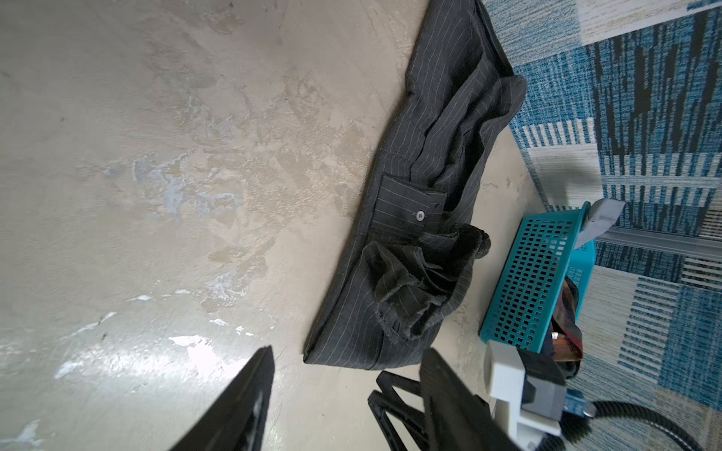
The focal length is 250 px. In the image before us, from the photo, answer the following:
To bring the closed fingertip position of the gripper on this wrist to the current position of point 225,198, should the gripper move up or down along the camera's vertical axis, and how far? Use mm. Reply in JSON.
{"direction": "up", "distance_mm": 65}

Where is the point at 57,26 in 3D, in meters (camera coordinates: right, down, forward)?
(-0.154, -0.096, 0.134)

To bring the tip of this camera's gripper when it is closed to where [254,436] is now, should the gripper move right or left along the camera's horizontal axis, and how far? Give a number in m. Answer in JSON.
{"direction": "left", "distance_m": 0.028}

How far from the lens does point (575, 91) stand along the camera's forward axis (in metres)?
0.397

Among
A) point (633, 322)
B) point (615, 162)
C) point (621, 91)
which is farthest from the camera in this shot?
point (633, 322)

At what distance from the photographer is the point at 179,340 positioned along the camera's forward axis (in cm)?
19.1

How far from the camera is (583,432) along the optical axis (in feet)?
0.578

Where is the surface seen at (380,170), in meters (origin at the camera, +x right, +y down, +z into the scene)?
(0.036, -0.049, 0.273)

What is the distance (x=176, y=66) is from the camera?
16.6 cm

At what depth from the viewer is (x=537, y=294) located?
474mm

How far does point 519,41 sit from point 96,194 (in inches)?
20.12

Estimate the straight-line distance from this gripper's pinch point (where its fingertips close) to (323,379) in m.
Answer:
0.227

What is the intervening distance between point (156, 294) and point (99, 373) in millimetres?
55

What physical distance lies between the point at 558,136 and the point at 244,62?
57.0 centimetres

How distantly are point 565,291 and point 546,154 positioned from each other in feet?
1.026

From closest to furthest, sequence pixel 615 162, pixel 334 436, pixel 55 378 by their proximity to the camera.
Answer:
pixel 55 378, pixel 334 436, pixel 615 162

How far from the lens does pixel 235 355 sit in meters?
0.219

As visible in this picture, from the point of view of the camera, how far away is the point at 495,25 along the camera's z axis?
362mm

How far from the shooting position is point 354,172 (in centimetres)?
26.8

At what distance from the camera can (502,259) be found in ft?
1.786

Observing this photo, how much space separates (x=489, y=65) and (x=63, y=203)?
46.1 cm

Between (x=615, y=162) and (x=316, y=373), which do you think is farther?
(x=615, y=162)

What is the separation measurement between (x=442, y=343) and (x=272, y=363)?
0.419 meters

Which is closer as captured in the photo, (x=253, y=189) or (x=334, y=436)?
(x=253, y=189)

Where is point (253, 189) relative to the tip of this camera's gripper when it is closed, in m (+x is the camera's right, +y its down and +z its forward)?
(-0.076, -0.073, 0.113)

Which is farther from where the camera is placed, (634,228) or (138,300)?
(634,228)

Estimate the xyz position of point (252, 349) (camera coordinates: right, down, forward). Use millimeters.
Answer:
(-85, 111, 228)
